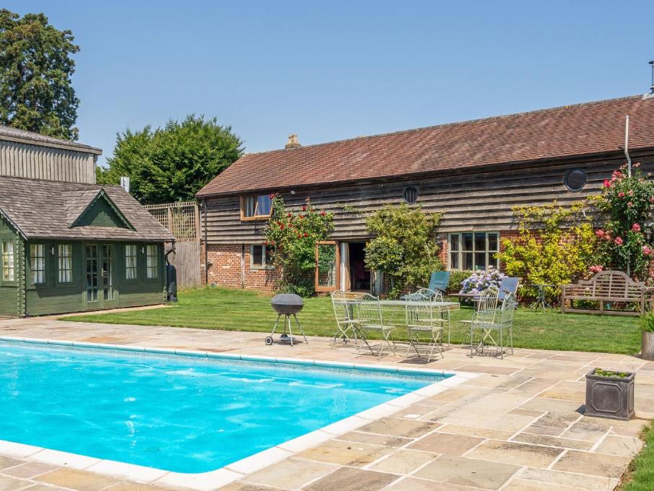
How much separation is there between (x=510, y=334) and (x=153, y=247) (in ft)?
45.1

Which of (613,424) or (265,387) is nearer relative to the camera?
(613,424)

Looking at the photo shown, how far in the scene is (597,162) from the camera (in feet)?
55.5

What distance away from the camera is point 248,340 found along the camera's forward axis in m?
12.3

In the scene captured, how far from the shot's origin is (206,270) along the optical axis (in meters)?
26.7

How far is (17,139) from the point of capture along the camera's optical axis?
855 inches

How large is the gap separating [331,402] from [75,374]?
189 inches

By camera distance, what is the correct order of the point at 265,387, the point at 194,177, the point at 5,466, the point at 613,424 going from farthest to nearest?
the point at 194,177 > the point at 265,387 > the point at 613,424 > the point at 5,466

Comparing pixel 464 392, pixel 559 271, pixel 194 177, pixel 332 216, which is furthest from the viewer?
pixel 194 177

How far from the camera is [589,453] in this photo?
5.21 meters

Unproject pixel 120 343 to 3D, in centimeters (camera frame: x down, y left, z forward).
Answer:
(182, 386, 1217)

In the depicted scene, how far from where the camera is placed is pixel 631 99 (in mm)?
19410

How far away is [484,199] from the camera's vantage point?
62.0 feet

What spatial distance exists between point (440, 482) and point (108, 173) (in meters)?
36.1

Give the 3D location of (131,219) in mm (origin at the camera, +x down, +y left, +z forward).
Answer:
(-815, 6177, 20526)

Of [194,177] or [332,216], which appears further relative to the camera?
[194,177]

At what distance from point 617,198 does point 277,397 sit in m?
11.2

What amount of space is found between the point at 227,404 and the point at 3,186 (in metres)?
12.8

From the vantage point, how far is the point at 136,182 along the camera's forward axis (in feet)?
111

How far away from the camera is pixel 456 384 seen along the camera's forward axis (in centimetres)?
807

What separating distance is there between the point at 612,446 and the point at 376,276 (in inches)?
628

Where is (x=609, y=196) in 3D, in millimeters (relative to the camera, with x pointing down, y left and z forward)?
(-1238, -7172, 16371)

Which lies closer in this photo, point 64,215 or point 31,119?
point 64,215
